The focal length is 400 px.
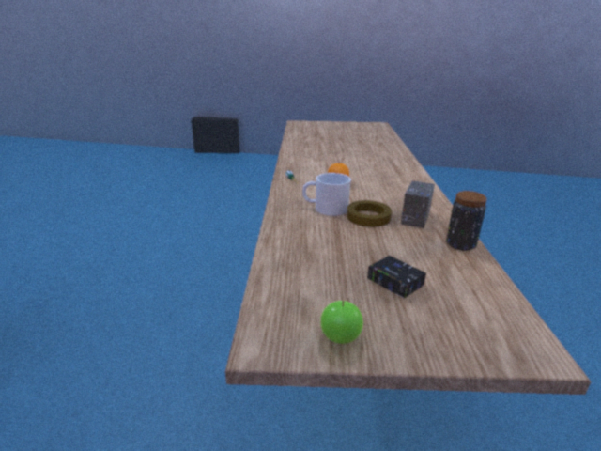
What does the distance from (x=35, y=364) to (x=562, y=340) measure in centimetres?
202.0

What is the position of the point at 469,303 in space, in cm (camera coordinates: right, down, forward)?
(30.4, 14.0, 72.4)

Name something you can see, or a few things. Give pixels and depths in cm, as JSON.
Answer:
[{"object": "jar", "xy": [466, 220], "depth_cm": 85.5}, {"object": "box", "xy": [417, 204], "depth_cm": 96.9}]

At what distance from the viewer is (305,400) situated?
4.366 ft

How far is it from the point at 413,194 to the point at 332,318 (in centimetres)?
47.8

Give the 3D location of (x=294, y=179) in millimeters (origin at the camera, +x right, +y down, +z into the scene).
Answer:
(-19, -142, 1251)

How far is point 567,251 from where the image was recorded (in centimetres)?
224.9

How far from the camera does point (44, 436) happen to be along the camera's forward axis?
1.203m

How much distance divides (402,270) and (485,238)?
1.846 metres

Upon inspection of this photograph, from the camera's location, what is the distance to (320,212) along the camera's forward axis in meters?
1.059

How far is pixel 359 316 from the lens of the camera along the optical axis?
60.9cm

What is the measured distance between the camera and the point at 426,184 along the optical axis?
3.371 ft

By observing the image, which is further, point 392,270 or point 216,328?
point 216,328

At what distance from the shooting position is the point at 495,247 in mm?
2276

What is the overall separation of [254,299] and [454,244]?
466 millimetres

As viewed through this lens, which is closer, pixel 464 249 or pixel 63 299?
pixel 464 249

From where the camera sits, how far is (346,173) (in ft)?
4.018

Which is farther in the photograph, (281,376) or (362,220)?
(362,220)
